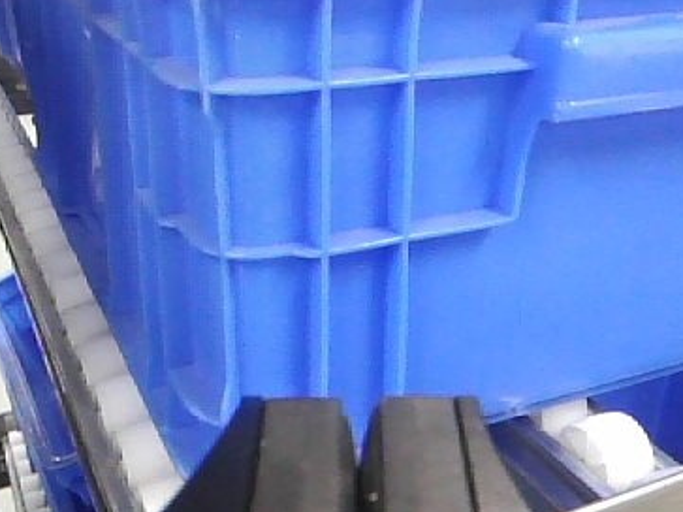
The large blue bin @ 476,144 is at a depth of 28.3 cm.
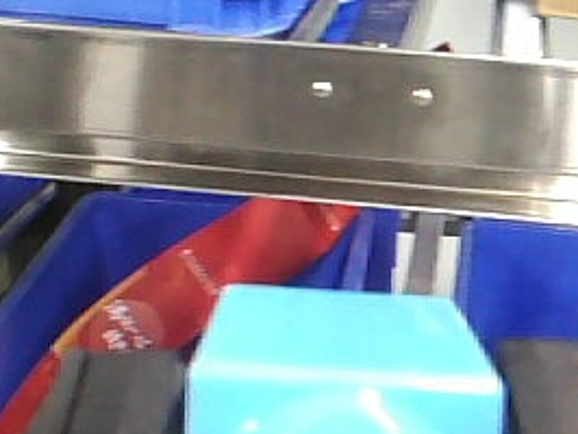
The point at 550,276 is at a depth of 123.6 cm.
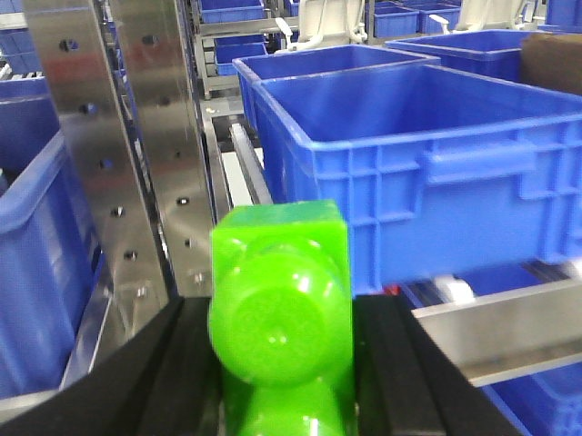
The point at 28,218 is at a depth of 34.6 cm.
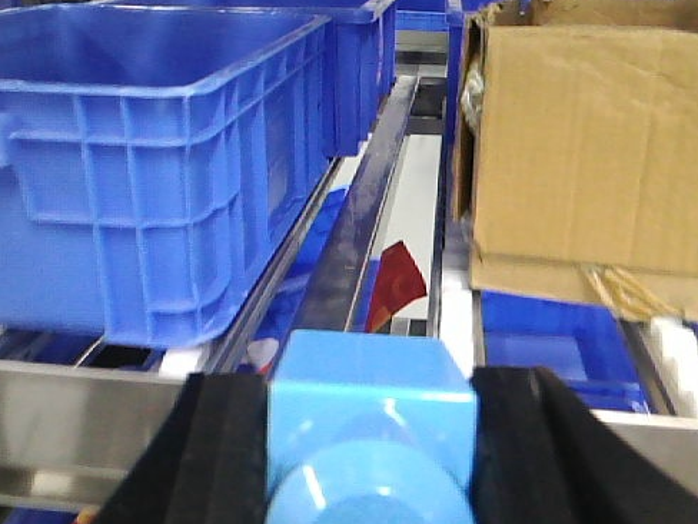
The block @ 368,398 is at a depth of 10.0 cm.
